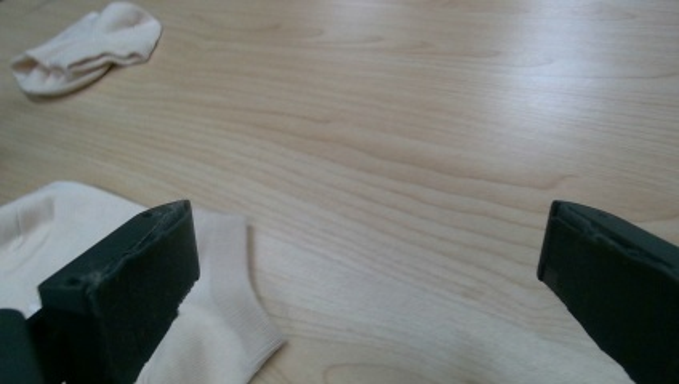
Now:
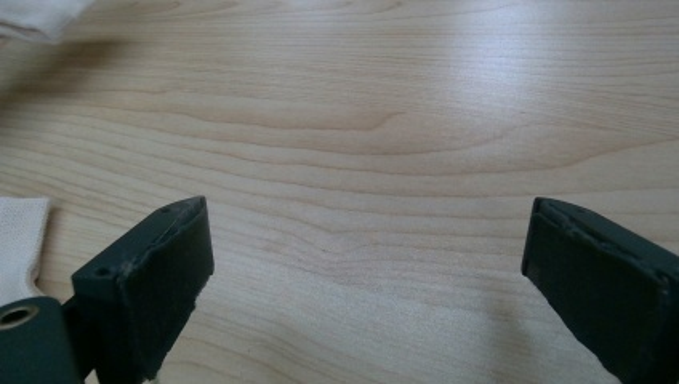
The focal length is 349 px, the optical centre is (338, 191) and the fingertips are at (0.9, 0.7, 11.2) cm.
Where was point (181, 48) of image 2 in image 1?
[336, 79]
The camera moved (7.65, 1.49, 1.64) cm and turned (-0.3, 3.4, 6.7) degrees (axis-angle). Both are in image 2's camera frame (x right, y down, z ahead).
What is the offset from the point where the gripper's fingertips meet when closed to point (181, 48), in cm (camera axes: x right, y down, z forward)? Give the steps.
In image 1: (336, 79)
Lens distortion: small
Corrected for the turn = (336, 79) rotated by (0.3, -3.4, -6.7) degrees = (302, 79)
Disparity in x = 302 − 181 = 121 px
Pixels from centre = 302 − 338 = -36 px
Depth = (focal length × move right − pixels from centre × move ahead) ÷ disparity = (349 × 7.65 − (-36) × 1.64) ÷ 121 = (2669.85 − (-59.04)) ÷ 121 = 2728.89 ÷ 121 = 22.6 cm
Right of the camera = (x − centre x) × depth ÷ focal length = (181 − 338) × 22.6 ÷ 349 = -10.2 cm
Down from the camera = (y − centre y) × depth ÷ focal length = (48 − 191) × 22.6 ÷ 349 = -9.3 cm
Offset = (right, down, depth) − fingertips = (-10.2, -9.3, 22.6) − (0.9, 0.7, 11.2) = (-11.1, -10.0, 11.4) cm
Is that point where the fingertips would close? no
